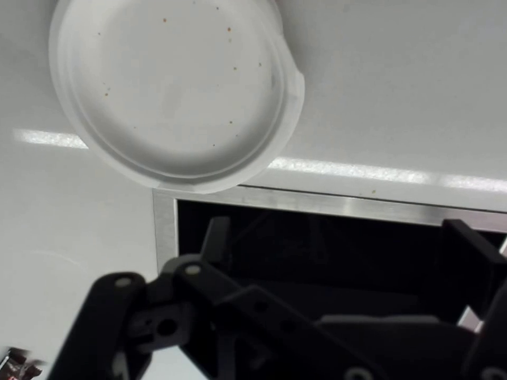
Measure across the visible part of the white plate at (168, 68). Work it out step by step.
True size ≈ 15.9 cm
Edges: (57, 96), (304, 96)
Apparent size = 304 - 57 = 247 px
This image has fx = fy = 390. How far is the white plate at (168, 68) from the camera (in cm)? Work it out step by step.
Distance from the camera = focal length · true size / apparent size = 390 · 15.9 / 247 = 25.1 cm
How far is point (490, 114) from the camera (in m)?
0.245
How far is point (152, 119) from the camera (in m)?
0.258
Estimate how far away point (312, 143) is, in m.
0.261
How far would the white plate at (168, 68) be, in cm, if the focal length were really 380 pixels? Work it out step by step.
Distance from the camera = focal length · true size / apparent size = 380 · 15.9 / 247 = 24.5 cm
